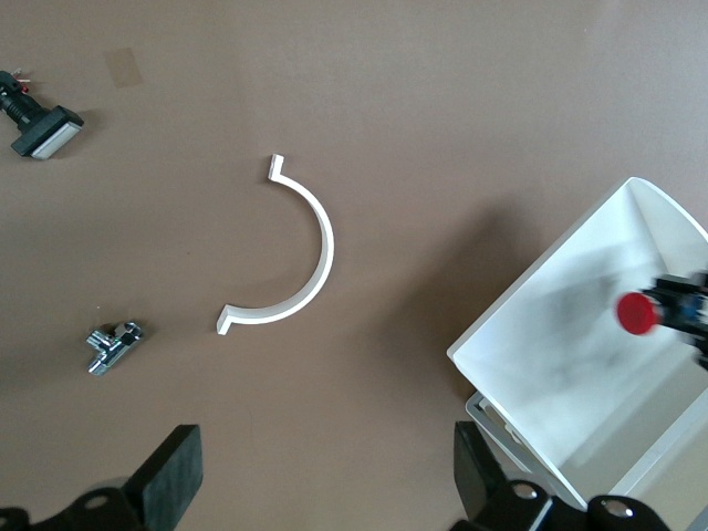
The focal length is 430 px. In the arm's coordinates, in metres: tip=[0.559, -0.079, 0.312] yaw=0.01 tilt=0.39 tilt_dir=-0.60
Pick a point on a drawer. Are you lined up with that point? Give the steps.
Drawer: at (552, 365)
Going straight down, the gripper lands at: (250, 245)
Error right in the picture ≈ 0.281 m
Error up in the picture ≈ -0.124 m
Picture right, in the arm's axes = (cos(yaw), sin(yaw)) = (cos(0.01), sin(0.01)) = (1.000, 0.010)
Picture up, in the arm's axes = (-sin(yaw), cos(yaw)) = (-0.010, 1.000)
Move = error right × picture right + error up × picture up = 0.281 × (1.000, 0.010) + (-0.124) × (-0.010, 1.000) = (0.282, -0.121) m
New position = tip + move = (0.559, -0.079) + (0.282, -0.121) = (0.841, -0.200) m
Distance to move = √(0.282² + (-0.121)²) = 0.307 m
Lined up (within 0.02 m)? 0.307 ≥ 0.02, so no
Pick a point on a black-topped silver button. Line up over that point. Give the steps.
Black-topped silver button: at (39, 122)
Going straight down, the gripper lands at: (250, 245)
Error right in the picture ≈ -0.154 m
Error up in the picture ≈ 0.125 m
Picture right, in the arm's axes = (cos(yaw), sin(yaw)) = (cos(0.01), sin(0.01)) = (1.000, 0.010)
Picture up, in the arm's axes = (-sin(yaw), cos(yaw)) = (-0.010, 1.000)
Move = error right × picture right + error up × picture up = -0.154 × (1.000, 0.010) + 0.125 × (-0.010, 1.000) = (-0.155, 0.123) m
New position = tip + move = (0.559, -0.079) + (-0.155, 0.123) = (0.404, 0.044) m
Distance to move = √((-0.155)² + 0.123²) = 0.198 m
Lined up before the move (within 0.02 m)? 0.198 ≥ 0.02, so no
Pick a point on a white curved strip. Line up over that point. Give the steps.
White curved strip: at (328, 245)
Going straight down, the gripper lands at: (250, 245)
Error right in the picture ≈ 0.079 m
Error up in the picture ≈ -0.003 m
Picture right, in the arm's axes = (cos(yaw), sin(yaw)) = (cos(0.01), sin(0.01)) = (1.000, 0.010)
Picture up, in the arm's axes = (-sin(yaw), cos(yaw)) = (-0.010, 1.000)
Move = error right × picture right + error up × picture up = 0.079 × (1.000, 0.010) + (-0.003) × (-0.010, 1.000) = (0.079, -0.002) m
New position = tip + move = (0.559, -0.079) + (0.079, -0.002) = (0.638, -0.081) m
Distance to move = √(0.079² + (-0.002)²) = 0.079 m
Lined up before the move (within 0.02 m)? 0.079 ≥ 0.02, so no
